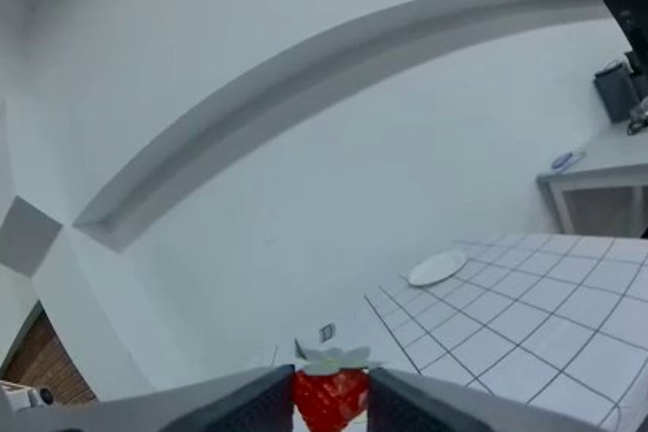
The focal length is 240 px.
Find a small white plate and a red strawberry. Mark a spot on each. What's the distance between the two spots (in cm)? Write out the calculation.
Small white plate: pixel (436, 268), depth ≈ 58.0 cm
Red strawberry: pixel (332, 400), depth ≈ 9.7 cm
Gap across the image ≈ 25.7 cm
Depth gap = 58.0 − 9.7 = 48.3 cm
Total distance = √(gap across the image² + depth gap²) = √(25.7² + 48.3²) = 54.7 cm
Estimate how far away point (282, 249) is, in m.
0.778
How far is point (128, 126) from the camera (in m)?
0.573
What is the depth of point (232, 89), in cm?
59.4
